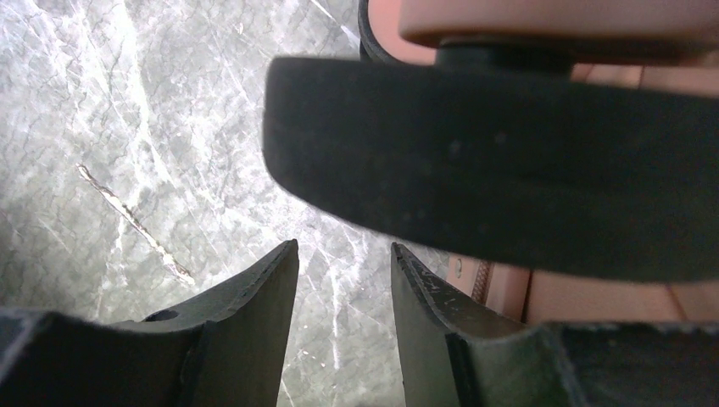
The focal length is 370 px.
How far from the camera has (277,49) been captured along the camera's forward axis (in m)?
0.204

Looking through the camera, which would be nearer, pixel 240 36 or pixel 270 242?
pixel 240 36

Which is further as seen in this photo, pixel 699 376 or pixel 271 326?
pixel 271 326

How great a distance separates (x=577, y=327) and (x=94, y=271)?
0.303 meters

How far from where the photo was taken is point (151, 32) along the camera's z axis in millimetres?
204

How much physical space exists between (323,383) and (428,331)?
235 mm

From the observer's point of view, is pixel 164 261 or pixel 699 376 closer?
pixel 699 376

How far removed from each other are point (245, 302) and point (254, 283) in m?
0.014

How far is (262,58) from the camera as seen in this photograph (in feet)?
0.675

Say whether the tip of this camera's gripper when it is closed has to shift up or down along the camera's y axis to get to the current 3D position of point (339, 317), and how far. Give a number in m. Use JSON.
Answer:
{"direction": "down", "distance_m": 0.060}

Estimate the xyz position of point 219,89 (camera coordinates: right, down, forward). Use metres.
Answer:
(-0.081, -0.068, 0.212)

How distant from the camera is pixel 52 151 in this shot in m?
0.228

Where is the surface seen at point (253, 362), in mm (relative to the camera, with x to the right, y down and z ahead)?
(-24, 36, 84)

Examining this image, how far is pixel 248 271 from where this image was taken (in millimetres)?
107

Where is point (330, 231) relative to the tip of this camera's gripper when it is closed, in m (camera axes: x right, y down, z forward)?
(-0.012, -0.001, 0.087)

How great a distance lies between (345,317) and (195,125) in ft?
0.519

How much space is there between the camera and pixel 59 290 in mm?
260

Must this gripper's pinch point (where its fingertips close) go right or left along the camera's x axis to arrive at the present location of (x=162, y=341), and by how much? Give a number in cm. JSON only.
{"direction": "left", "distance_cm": 1.9}

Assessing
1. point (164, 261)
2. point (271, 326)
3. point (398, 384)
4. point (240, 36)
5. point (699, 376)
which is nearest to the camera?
point (699, 376)

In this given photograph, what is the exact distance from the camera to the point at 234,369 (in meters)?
0.071

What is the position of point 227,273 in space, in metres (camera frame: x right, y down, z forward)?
(-0.089, 0.046, 0.249)

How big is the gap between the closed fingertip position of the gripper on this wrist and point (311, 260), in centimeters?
9.9

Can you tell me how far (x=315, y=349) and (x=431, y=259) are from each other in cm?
10.8

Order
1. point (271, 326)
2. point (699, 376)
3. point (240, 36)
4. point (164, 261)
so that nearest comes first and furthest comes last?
1. point (699, 376)
2. point (271, 326)
3. point (240, 36)
4. point (164, 261)

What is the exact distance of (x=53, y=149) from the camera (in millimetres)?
228

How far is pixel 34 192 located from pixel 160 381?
0.265 metres

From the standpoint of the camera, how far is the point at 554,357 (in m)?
0.032
